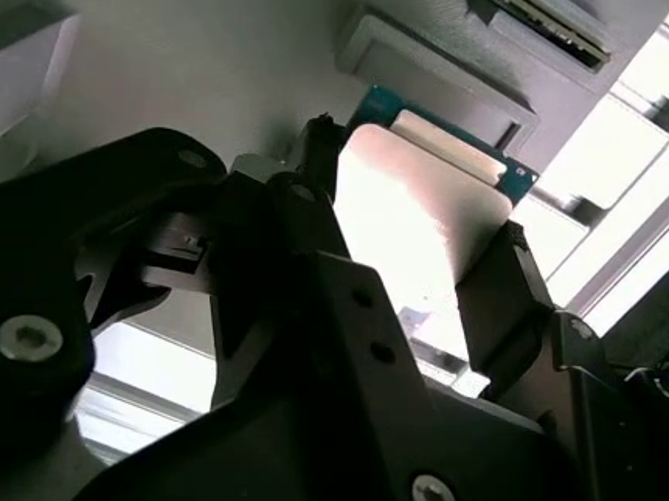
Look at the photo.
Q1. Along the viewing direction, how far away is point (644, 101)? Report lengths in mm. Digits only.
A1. 185

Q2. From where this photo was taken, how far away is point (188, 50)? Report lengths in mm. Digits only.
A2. 174

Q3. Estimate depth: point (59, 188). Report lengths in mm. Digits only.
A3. 89

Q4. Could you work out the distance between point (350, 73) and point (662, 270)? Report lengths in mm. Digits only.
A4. 136

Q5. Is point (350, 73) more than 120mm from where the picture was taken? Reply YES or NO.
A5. YES

